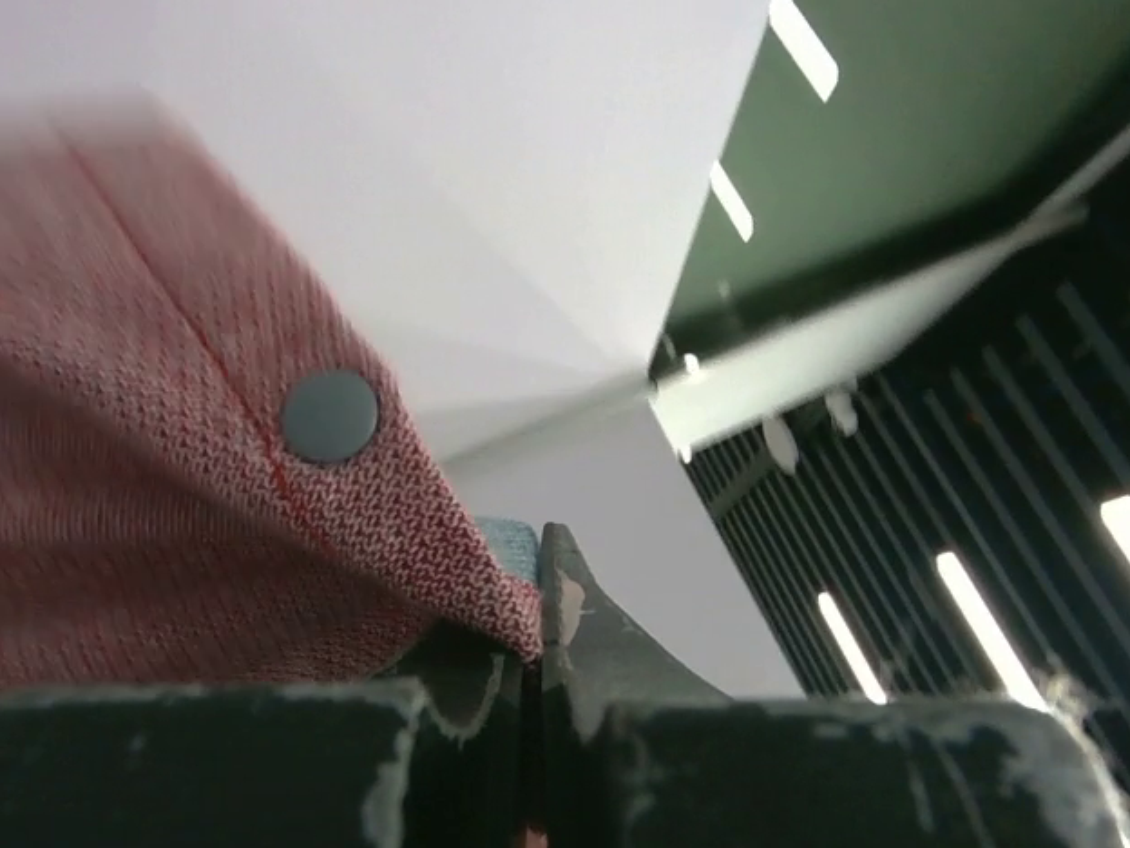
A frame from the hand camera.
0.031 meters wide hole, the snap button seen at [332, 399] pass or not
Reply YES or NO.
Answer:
YES.
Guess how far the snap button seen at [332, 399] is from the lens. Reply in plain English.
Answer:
The snap button seen at [332, 399] appears at a camera distance of 10.2 centimeters.
